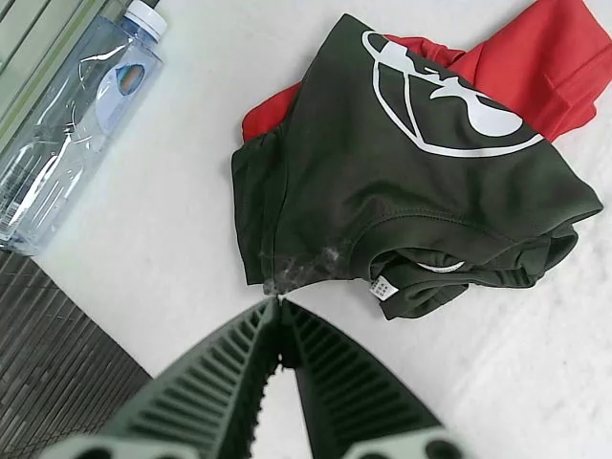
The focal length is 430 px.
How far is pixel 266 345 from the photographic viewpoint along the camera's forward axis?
0.114m

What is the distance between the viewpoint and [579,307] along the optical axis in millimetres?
273

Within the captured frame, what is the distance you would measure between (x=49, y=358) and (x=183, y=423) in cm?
135.9

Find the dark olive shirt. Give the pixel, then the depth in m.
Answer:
(411, 192), 0.270 m

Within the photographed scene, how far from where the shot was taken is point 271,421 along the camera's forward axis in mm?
314

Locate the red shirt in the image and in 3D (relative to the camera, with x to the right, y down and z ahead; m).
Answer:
(555, 56), at (0.161, -0.112, 0.280)

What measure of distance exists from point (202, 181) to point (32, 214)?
148 millimetres

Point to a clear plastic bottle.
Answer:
[73, 124]

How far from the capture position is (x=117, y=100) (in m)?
0.389

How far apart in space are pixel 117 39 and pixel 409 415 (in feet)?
1.246

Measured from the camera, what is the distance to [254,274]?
0.321 m

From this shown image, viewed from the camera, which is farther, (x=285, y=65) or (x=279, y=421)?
(x=285, y=65)

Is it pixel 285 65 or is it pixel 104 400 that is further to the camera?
pixel 104 400

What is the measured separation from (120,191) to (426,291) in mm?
272

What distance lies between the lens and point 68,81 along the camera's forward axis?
34.9cm

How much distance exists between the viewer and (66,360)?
1189 mm

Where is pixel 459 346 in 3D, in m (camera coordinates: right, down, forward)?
(0.101, 0.078, 0.288)

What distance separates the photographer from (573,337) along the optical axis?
0.891 ft

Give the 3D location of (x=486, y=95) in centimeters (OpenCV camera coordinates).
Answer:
(11.9, -8.9, 28.8)

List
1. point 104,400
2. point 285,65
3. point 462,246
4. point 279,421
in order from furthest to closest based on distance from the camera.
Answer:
1. point 104,400
2. point 285,65
3. point 279,421
4. point 462,246
